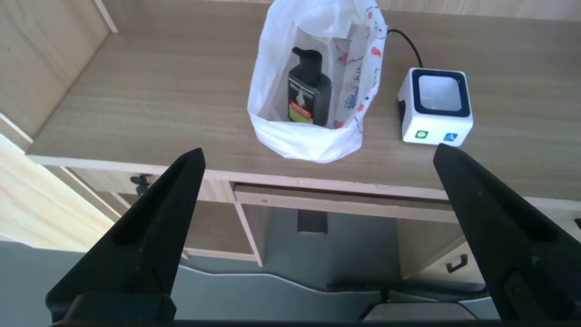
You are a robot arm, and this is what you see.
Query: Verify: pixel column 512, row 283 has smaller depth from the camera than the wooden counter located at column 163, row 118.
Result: Yes
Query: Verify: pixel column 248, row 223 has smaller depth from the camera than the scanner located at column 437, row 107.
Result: No
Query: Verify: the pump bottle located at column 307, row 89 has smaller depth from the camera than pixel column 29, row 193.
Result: Yes
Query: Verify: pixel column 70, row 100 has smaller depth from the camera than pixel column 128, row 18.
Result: Yes
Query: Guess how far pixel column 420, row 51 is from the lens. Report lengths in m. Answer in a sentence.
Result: Seen from the camera, pixel column 420, row 51 lies at a depth of 0.600 metres.
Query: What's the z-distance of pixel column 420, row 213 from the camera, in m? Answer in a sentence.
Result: Pixel column 420, row 213 sits 0.532 metres from the camera.
